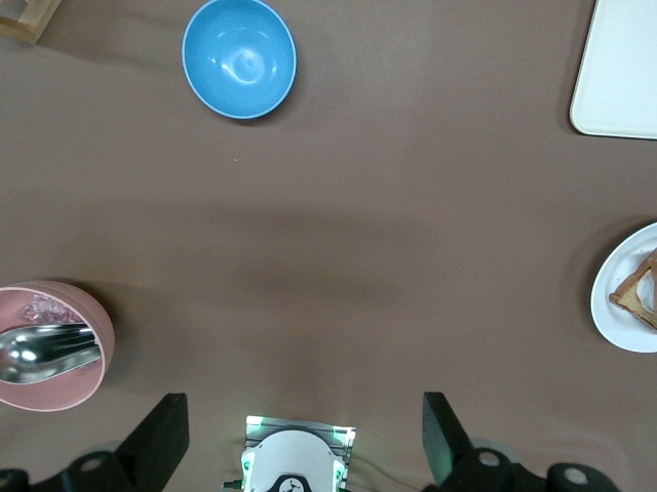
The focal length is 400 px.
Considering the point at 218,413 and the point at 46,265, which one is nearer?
the point at 46,265

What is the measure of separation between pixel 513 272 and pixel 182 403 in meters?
0.58

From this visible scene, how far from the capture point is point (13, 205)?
0.57m

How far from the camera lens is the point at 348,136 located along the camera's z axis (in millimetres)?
547

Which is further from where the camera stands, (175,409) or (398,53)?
(398,53)

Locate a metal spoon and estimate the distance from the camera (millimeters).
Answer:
(46, 353), 579 millimeters

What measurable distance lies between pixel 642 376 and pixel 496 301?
0.31 m

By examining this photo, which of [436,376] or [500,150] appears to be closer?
[500,150]

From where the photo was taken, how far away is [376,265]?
0.61m

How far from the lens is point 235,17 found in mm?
475

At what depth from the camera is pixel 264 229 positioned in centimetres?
58.6

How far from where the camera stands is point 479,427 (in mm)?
706

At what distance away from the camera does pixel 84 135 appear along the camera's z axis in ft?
1.77

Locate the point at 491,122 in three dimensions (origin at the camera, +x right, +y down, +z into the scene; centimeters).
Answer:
(21.9, -17.6, 54.3)

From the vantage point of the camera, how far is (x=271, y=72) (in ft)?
1.67

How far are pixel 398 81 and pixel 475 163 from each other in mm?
157

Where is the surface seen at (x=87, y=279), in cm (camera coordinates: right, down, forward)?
(-37.5, 4.4, 60.6)

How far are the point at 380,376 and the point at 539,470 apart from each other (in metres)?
0.38
